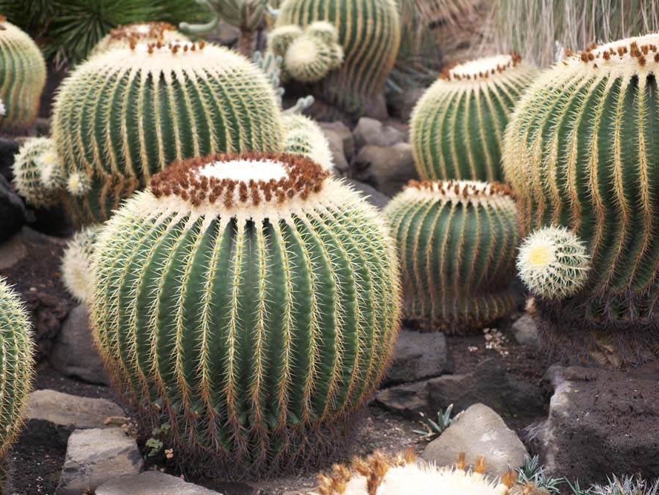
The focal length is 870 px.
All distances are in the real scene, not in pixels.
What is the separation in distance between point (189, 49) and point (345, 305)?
202cm

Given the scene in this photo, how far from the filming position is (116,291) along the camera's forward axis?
10.5 feet

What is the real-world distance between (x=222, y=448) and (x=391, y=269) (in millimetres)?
930

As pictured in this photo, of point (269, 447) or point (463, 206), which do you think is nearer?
point (269, 447)

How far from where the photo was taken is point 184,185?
3.14m

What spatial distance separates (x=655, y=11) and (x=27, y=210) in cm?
418

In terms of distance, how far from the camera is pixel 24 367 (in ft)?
9.69

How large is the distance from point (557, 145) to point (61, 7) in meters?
5.15

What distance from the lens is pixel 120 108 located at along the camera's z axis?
433 centimetres

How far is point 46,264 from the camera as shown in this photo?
5402mm

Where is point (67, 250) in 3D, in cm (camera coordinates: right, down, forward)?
(-147, 2, 483)

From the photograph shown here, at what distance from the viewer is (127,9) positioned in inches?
297

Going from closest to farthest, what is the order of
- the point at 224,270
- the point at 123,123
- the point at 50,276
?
the point at 224,270
the point at 123,123
the point at 50,276

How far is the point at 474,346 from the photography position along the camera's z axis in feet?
15.8

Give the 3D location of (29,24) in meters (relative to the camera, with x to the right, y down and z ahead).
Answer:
(-2.57, -1.90, 7.37)

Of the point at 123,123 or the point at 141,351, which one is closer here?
the point at 141,351

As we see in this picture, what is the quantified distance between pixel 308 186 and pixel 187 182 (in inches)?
17.4

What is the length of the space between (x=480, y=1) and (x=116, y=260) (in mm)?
7713

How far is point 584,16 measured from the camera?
5.67 meters

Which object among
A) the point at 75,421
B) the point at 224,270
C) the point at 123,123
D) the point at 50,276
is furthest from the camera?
the point at 50,276

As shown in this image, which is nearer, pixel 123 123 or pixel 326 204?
pixel 326 204

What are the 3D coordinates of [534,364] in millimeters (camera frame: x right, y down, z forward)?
(1017, 578, 4317)

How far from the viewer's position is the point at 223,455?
324 centimetres
